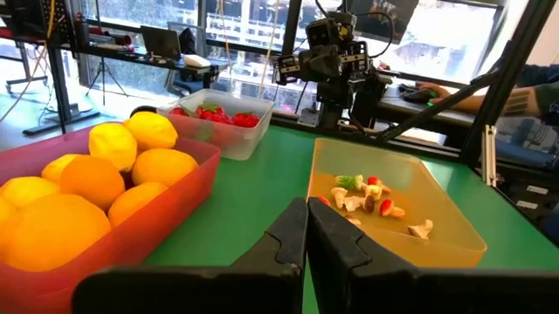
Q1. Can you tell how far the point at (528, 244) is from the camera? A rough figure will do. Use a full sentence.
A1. The distance from the camera to the point at (528, 244) is 42 centimetres.

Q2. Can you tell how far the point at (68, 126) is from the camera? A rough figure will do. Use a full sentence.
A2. The distance from the camera to the point at (68, 126) is 243 centimetres.

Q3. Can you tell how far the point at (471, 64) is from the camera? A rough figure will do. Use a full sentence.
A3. The distance from the camera to the point at (471, 64) is 211 centimetres.

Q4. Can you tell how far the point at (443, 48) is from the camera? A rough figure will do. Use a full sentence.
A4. The distance from the camera to the point at (443, 48) is 209 centimetres.

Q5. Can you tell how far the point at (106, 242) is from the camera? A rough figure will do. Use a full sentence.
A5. The distance from the camera to the point at (106, 242) is 22 centimetres.

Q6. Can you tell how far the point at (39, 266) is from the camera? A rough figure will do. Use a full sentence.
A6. The distance from the camera to the point at (39, 266) is 20 centimetres.

